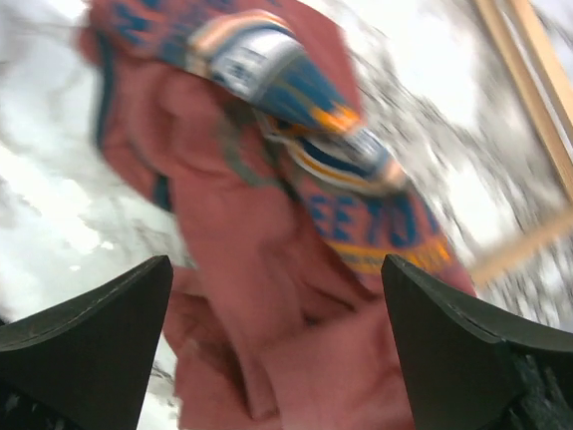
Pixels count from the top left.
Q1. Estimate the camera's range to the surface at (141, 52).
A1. about 22.9 cm

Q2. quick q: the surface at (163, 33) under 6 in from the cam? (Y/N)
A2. N

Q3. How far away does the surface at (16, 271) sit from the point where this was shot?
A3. about 28.6 cm

